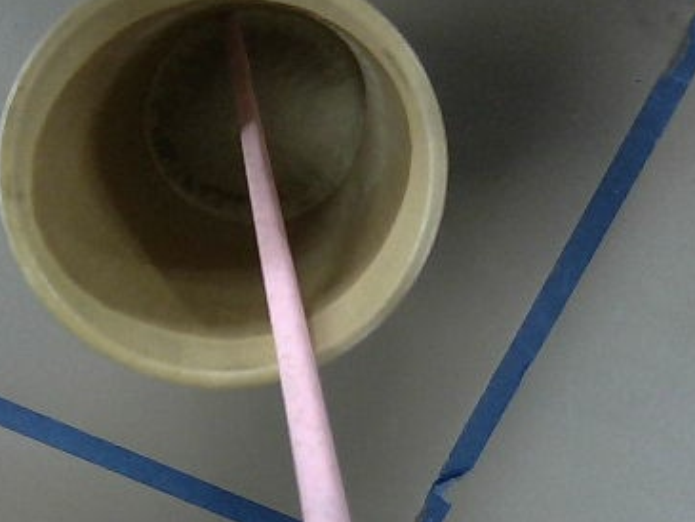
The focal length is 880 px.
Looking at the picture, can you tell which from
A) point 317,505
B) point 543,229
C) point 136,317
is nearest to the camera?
point 317,505

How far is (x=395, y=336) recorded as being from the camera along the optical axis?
30.2cm

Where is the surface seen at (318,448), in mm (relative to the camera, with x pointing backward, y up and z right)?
(-146, -31, -5)

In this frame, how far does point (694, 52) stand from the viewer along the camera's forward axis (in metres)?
0.283

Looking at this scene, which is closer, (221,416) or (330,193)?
(330,193)

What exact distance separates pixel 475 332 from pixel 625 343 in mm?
52

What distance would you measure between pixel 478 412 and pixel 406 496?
0.133 feet

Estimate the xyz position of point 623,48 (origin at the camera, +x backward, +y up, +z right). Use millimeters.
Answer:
(-282, 67, 87)

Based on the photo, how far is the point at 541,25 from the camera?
0.914 ft

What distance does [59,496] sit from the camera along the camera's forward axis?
31.3cm

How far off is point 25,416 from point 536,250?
0.607ft

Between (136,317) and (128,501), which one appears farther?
(128,501)

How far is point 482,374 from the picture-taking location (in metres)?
0.307

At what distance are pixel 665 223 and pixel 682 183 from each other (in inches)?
0.55

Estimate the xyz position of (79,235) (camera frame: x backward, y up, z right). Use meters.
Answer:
(-0.187, 0.006, -0.058)

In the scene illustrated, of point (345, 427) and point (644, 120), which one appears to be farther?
point (345, 427)

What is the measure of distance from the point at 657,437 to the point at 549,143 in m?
0.113

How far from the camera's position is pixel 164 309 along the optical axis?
190 millimetres

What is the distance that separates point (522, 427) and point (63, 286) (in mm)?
192

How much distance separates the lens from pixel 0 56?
273 mm

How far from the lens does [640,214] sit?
295mm

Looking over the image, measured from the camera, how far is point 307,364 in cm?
16.1

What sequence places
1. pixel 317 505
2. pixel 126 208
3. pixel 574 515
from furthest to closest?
pixel 574 515 → pixel 126 208 → pixel 317 505
